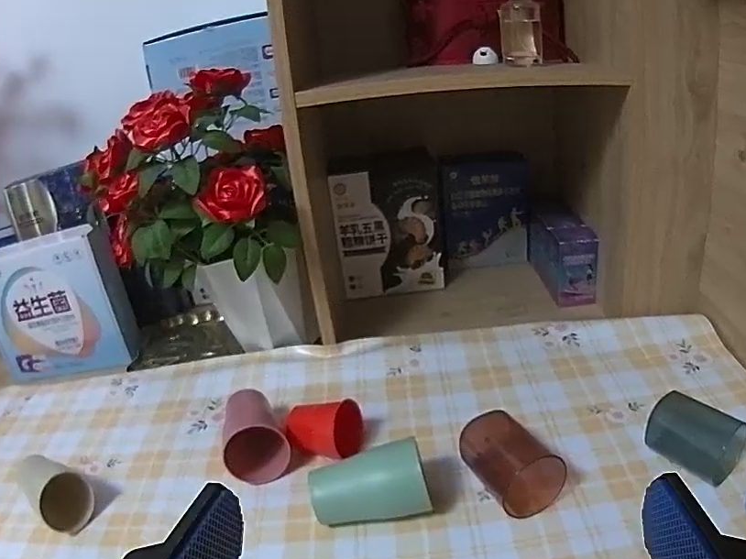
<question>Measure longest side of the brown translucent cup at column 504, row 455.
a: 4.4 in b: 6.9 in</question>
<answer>a</answer>
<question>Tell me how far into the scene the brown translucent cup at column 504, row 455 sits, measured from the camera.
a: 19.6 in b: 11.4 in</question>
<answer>a</answer>
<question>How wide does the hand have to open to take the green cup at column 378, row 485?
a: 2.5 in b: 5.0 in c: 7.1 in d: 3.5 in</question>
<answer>a</answer>
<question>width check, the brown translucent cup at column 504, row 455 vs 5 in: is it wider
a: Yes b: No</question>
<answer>b</answer>
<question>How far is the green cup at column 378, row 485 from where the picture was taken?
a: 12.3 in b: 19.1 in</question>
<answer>b</answer>
